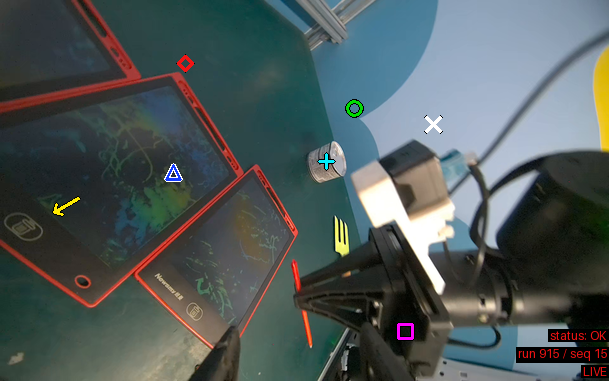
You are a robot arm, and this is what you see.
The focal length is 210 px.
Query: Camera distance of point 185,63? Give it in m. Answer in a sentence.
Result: It's about 0.279 metres away.
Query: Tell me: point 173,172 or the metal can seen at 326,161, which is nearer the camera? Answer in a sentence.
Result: Point 173,172 is nearer.
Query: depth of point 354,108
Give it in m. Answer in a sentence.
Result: The depth is 0.595 metres.
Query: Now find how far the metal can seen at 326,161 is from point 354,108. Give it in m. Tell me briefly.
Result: Best guess: 0.246 metres.
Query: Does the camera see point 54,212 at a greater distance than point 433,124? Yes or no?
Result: No
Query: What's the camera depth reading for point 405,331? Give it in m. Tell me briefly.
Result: 0.145 metres from the camera.
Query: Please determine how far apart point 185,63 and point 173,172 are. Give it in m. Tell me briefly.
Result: Close to 0.145 metres.
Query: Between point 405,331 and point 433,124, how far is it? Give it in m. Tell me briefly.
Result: Approximately 0.528 metres.
